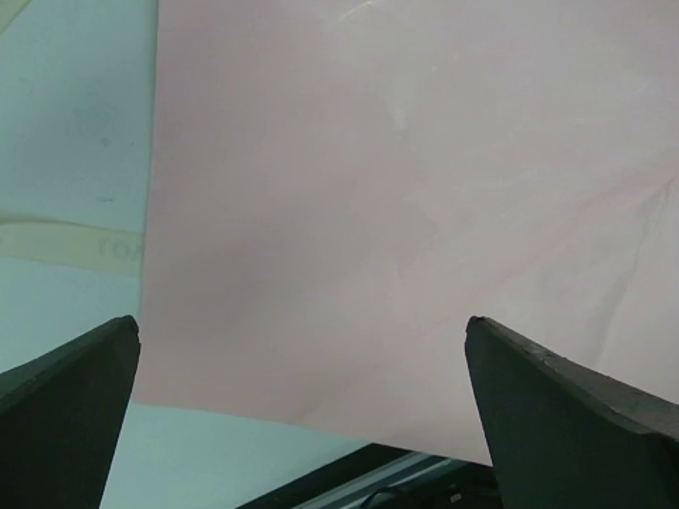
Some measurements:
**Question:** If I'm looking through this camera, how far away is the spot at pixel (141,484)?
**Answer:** Around 35.6 centimeters.

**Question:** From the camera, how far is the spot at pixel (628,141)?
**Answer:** Around 28.2 centimeters.

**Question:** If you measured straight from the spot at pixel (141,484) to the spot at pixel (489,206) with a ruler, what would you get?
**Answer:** They're about 28.0 centimeters apart.

